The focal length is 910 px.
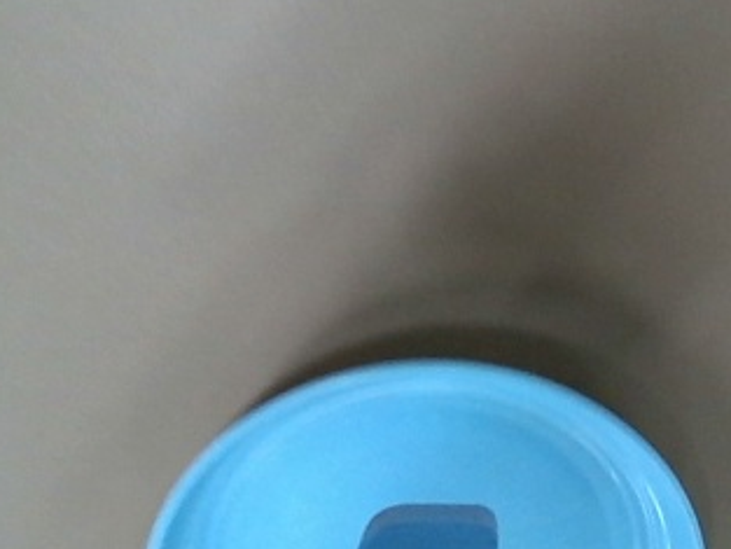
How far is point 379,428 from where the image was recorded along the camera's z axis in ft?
1.03

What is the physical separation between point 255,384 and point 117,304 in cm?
5.2

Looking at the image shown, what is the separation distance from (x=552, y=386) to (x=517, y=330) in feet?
0.10

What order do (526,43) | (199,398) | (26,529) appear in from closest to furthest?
(526,43) < (199,398) < (26,529)

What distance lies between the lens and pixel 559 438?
0.31m

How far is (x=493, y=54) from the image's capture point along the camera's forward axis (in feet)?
0.89

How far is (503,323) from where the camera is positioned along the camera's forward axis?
0.30m

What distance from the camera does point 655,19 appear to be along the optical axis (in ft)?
0.87

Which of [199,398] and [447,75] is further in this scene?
[199,398]

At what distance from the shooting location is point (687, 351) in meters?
0.30

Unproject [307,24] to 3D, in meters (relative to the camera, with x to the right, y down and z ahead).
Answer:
(-0.016, -0.073, 0.272)

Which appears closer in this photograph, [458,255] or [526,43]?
[526,43]

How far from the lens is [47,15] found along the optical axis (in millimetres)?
275

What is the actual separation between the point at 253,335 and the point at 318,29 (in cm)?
10.2

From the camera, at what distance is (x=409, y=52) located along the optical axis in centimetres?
27.3

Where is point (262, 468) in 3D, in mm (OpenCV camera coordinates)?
(-35, 67, 319)

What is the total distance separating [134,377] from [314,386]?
69mm

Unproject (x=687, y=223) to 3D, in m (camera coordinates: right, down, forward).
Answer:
(0.105, -0.017, 0.286)

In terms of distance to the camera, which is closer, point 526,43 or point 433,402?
point 526,43

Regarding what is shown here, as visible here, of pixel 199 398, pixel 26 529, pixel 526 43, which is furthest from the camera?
pixel 26 529

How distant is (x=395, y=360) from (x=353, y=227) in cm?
4.9

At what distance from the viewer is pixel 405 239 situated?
11.54 inches

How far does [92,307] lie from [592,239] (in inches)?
6.46
